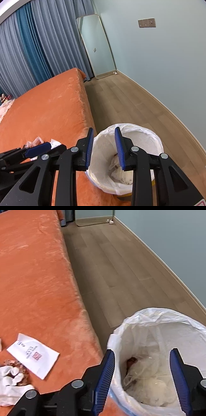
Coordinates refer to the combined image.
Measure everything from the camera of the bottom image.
Input: Guess how far the brownish scrap seen at (17, 364) is from the lens.
A) 127.5 cm
B) 14.8 cm
C) 30.4 cm
D) 62.3 cm
Output: C
Input: Need to know how much deeper pixel (191, 230) is than pixel (17, 324).
A) 98.7 cm
B) 45.7 cm
Output: B
Input: From where the camera is, is pixel (79, 370) the more distant one compared to pixel (159, 331)?
A) No
B) Yes
Output: A
Input: Need depth of the printed paper slip seen at (34, 355) from the camera.
A) 53.5 cm
B) 149.8 cm
C) 31.9 cm
D) 89.5 cm
Output: C
Input: Need to know if pixel (35, 255) is further from the camera than pixel (40, 387).
A) No
B) Yes
Output: B
Input: Pixel (170, 389) nearer to the lens than the white bag seen at (204, 339)?
A) No
B) Yes
Output: A
